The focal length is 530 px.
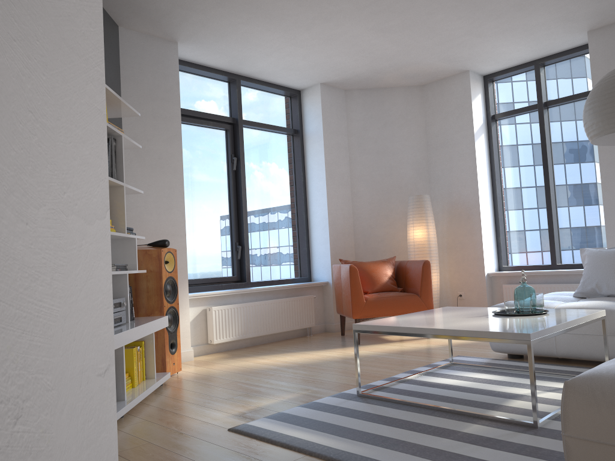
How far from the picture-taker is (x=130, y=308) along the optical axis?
3.72 m

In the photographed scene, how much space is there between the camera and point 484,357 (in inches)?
167

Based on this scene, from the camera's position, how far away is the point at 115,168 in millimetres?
3609

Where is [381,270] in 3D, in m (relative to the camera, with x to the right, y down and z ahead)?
(0.79, 0.43, 5.71)

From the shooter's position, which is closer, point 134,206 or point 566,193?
point 134,206

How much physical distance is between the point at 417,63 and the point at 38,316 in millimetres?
6182

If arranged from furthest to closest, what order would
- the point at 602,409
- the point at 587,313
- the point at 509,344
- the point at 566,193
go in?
1. the point at 566,193
2. the point at 509,344
3. the point at 587,313
4. the point at 602,409

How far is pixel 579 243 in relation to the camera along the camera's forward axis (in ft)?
19.2

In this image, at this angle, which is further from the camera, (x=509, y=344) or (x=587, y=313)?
(x=509, y=344)

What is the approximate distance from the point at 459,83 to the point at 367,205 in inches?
72.1

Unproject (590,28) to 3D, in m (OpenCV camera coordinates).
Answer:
(2.81, -2.01, 5.30)

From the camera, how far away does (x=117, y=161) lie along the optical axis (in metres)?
3.66

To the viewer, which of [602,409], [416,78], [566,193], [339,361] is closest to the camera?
[602,409]

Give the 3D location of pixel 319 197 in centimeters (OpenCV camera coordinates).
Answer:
(15, -40, 645)

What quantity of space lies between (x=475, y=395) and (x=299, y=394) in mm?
1077

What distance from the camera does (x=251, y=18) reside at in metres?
4.68

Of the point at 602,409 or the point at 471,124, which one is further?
the point at 471,124

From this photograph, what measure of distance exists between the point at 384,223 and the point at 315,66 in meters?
2.08

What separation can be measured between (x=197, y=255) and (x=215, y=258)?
0.22 m

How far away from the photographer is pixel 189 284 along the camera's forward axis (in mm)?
5431

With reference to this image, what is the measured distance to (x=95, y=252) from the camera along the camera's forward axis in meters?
0.37

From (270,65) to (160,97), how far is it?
142 cm

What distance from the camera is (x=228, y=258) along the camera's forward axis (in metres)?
5.86
